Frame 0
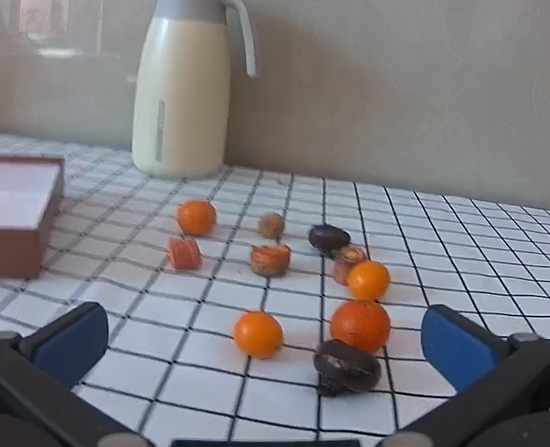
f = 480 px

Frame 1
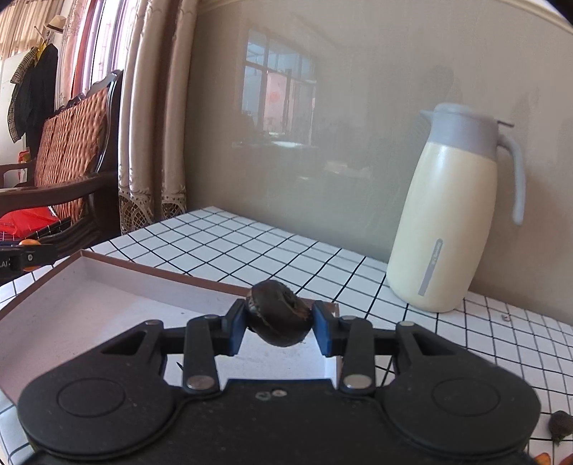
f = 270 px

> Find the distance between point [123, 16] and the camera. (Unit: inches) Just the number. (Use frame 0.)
28.4
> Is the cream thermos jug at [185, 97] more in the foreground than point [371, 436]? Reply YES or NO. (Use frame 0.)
NO
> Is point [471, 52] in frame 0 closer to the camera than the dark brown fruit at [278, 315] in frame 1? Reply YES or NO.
NO
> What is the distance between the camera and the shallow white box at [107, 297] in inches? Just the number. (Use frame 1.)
11.0
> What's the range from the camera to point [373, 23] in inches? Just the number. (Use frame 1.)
13.4
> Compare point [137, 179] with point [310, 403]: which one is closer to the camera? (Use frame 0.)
point [310, 403]
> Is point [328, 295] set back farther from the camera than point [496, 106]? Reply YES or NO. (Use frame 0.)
NO
